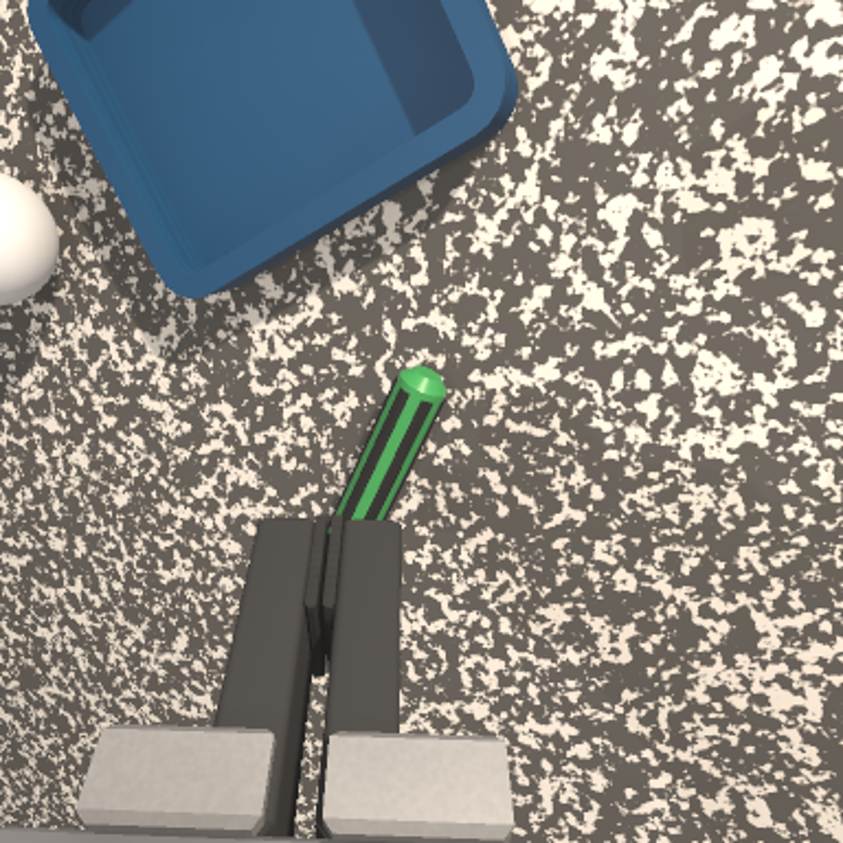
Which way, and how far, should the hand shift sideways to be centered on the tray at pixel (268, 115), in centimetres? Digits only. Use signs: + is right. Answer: -2.6
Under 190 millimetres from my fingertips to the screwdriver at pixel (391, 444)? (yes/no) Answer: Yes
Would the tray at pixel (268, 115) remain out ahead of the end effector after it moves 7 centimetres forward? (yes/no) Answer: Yes
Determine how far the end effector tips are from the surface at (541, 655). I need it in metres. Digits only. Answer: 0.127
